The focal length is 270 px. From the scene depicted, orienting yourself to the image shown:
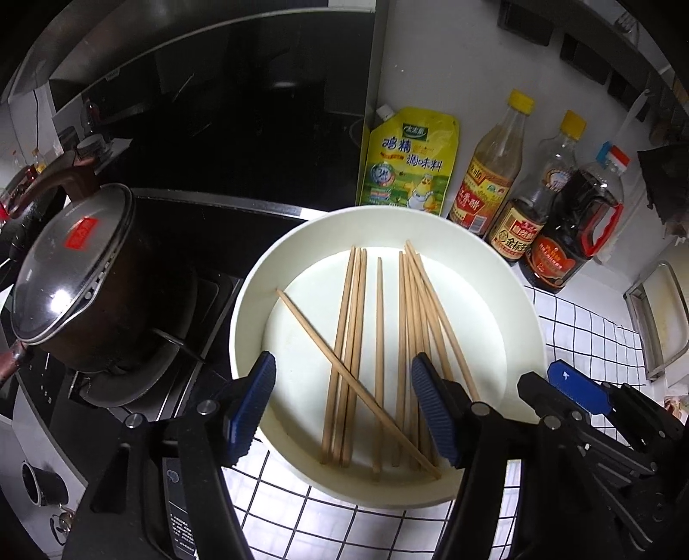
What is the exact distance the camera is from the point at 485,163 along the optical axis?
0.855ft

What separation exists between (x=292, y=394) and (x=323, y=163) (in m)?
0.27

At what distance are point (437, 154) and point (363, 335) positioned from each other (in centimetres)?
26.5

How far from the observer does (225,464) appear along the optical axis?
60 millimetres

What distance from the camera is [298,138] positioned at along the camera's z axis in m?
0.29

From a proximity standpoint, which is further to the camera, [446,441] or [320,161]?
[320,161]

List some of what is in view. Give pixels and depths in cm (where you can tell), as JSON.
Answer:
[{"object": "white bowl", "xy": [473, 262], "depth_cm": 28.2}, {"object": "lidded pot", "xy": [73, 272]}]

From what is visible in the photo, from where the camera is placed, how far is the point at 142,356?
8.15 inches

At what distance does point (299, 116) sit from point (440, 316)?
0.923 ft

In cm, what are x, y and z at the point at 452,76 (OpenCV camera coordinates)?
(13.9, -27.1, 23.2)

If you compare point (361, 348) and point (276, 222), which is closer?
point (361, 348)

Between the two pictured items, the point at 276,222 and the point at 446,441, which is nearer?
the point at 446,441

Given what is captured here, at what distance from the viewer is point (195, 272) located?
0.849 ft

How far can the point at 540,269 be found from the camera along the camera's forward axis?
0.32 m

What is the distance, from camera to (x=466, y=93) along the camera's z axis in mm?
244

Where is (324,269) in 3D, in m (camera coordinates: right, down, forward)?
(-0.022, -0.022, 0.297)

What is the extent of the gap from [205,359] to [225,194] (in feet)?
0.92

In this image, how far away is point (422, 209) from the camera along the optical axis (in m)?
0.37
